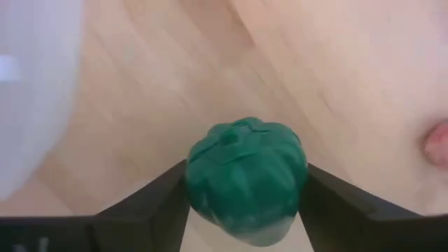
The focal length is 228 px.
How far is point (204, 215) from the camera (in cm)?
8.4
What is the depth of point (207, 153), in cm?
8.7
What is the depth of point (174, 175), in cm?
8.5
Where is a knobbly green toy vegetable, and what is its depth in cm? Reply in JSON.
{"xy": [247, 180], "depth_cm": 7.8}
